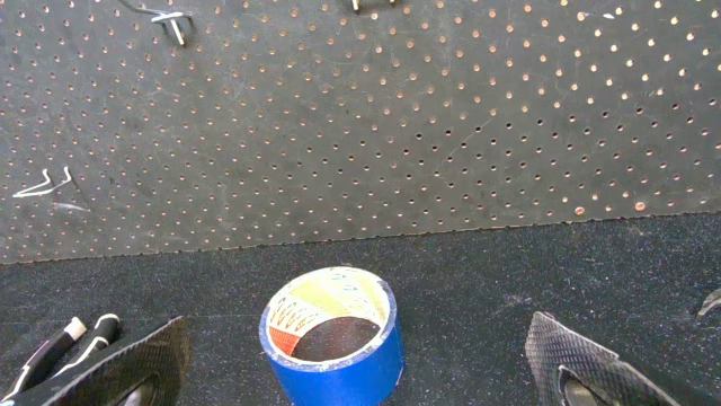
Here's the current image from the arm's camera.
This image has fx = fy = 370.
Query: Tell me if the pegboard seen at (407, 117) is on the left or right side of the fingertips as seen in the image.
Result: right
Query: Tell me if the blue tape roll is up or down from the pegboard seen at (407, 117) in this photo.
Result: down
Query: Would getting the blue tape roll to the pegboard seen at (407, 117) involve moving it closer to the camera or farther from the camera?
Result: farther
